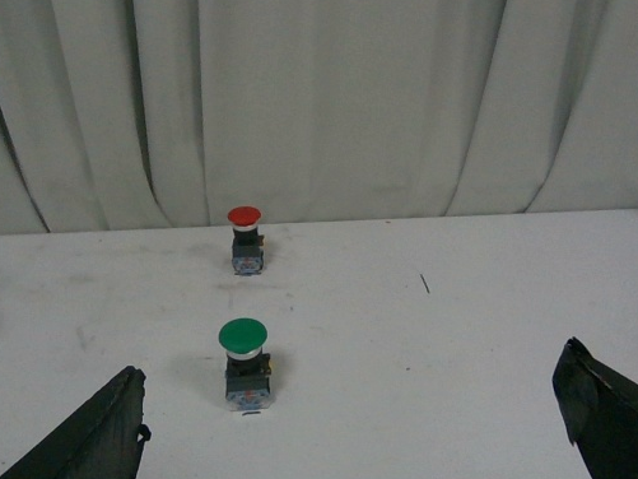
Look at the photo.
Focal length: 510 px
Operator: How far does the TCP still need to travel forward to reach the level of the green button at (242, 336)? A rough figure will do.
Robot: 23 centimetres along the approach axis.
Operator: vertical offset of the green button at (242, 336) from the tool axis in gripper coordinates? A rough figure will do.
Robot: Move the gripper 18 centimetres down.
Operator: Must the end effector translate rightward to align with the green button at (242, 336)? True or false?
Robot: false
